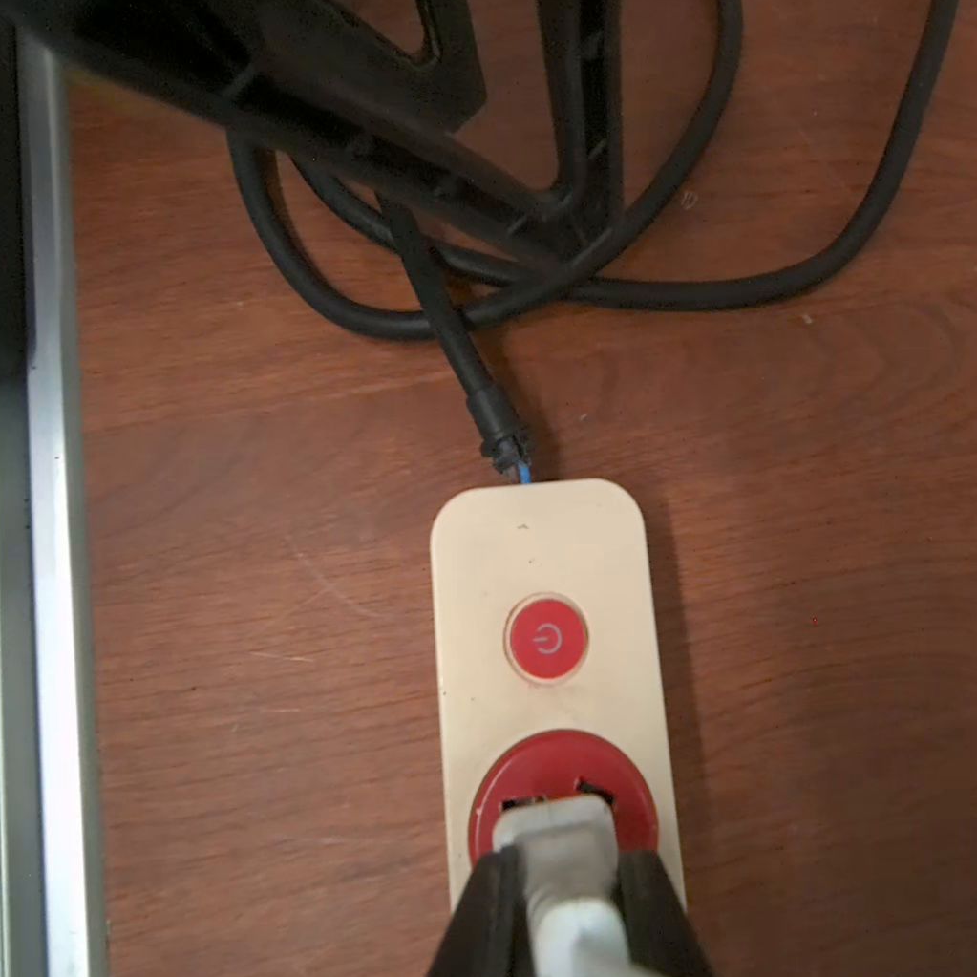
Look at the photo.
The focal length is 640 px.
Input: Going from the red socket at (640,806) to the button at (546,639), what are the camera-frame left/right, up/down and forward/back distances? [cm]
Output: left by 1.8 centimetres; up by 2.9 centimetres; forward by 0.5 centimetres
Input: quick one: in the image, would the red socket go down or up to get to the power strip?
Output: up
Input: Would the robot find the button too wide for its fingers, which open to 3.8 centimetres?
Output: no
